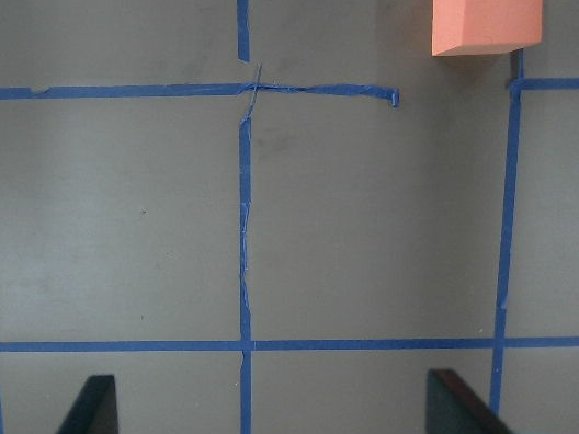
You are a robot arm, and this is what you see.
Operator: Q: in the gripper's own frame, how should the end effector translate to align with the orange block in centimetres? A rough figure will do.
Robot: Right by 18 cm, up by 18 cm.
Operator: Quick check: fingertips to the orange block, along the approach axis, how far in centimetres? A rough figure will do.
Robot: 24 cm.
